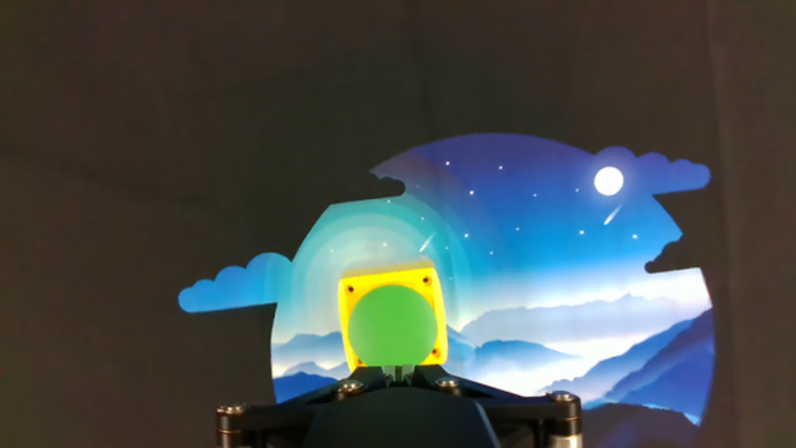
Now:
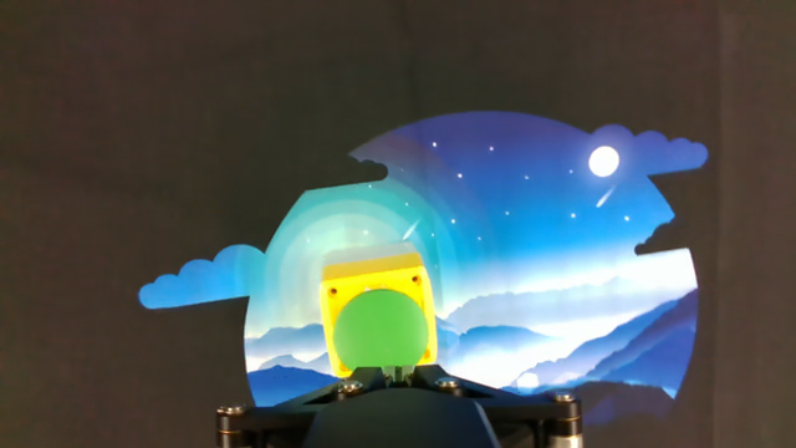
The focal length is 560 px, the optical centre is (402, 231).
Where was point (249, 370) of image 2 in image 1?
[274, 376]
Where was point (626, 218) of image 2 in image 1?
[634, 236]
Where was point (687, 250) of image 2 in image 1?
[698, 270]
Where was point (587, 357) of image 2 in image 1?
[604, 377]
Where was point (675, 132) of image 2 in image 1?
[677, 154]
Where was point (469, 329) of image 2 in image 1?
[484, 342]
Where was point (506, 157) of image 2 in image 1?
[515, 176]
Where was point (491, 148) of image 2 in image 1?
[501, 167]
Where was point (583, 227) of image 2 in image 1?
[592, 244]
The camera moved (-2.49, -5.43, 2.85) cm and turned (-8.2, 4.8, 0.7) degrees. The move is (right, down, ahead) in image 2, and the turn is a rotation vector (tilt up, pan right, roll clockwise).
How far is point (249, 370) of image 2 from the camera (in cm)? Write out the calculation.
In image 1: (274, 376)
Lens distortion: small
Corrected for the turn = (274, 376) rotated by (8.2, -4.8, -0.7) degrees = (229, 297)
Disparity in y = 297 - 370 = -73 px
Pixels from centre = 297 - 231 = 66 px
Depth = (focal length * move down - pixels from centre * move ahead) / disparity = (560 * (-5.43) - 66 * 2.85) / (-73) = (-3040.8 - 188.1) / (-73) = -3228.9 / (-73) = 44.2 cm
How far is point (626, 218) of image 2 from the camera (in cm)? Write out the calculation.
In image 1: (634, 236)
Lens distortion: small
Corrected for the turn = (634, 236) rotated by (8.2, -4.8, -0.7) degrees = (582, 154)
Disparity in y = 154 - 218 = -64 px
Pixels from centre = 154 - 231 = -77 px
Depth = (focal length * move down - pixels from centre * move ahead) / disparity = (560 * (-5.43) - (-77) * 2.85) / (-64) = (-3040.8 - (-219.45)) / (-64) = -2821.35 / (-64) = 44.1 cm
